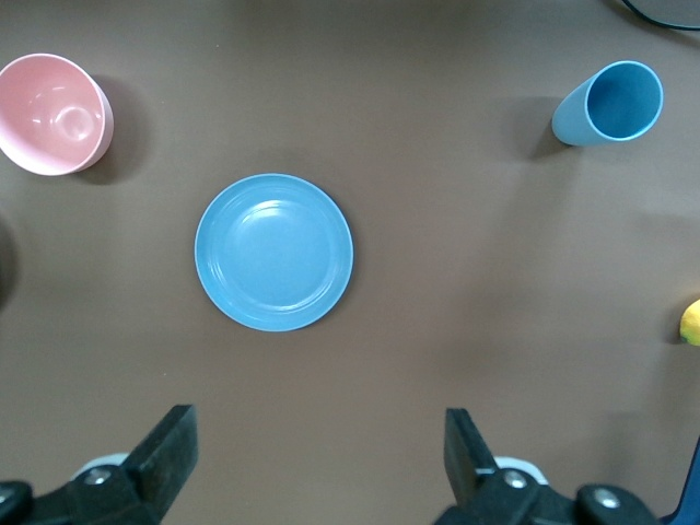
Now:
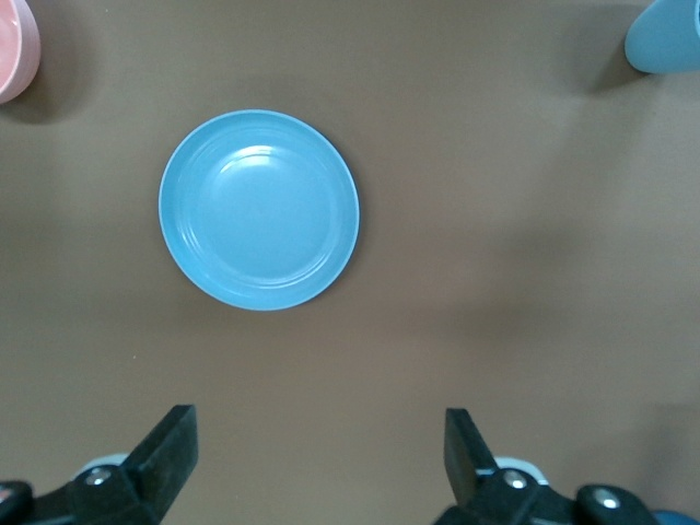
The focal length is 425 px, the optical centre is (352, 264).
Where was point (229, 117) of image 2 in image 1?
[252, 179]
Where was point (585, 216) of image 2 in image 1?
[534, 253]
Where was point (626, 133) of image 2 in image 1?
[560, 189]
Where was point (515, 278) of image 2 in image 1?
[481, 304]
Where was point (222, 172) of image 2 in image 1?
[245, 221]
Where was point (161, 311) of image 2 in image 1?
[190, 334]
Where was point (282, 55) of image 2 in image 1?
[293, 133]
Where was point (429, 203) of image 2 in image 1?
[408, 244]
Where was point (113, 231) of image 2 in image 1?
[155, 268]
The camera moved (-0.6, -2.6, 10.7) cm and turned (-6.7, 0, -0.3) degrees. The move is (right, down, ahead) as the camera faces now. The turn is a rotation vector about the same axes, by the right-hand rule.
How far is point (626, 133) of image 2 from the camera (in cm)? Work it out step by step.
In image 1: (560, 189)
Lens distortion: small
Corrected for the turn = (560, 189) rotated by (6.7, 0, 0.3) degrees = (566, 138)
Parallax in x = 566 - 626 = -60 px
Pixels from centre = 566 - 352 = 214 px
Depth = (focal length * move right - pixels from centre * move ahead) / parallax = (425 * (-0.6) - 214 * 10.7) / (-60) = (-255 - 2289.8) / (-60) = -2544.8 / (-60) = 42.4 cm
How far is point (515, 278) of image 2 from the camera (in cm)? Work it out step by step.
In image 1: (481, 304)
Lens distortion: small
Corrected for the turn = (481, 304) rotated by (6.7, 0, 0.3) degrees = (480, 255)
Parallax in x = 480 - 515 = -35 px
Pixels from centre = 480 - 352 = 128 px
Depth = (focal length * move right - pixels from centre * move ahead) / parallax = (425 * (-0.6) - 128 * 10.7) / (-35) = (-255 - 1369.6) / (-35) = -1624.6 / (-35) = 46.4 cm
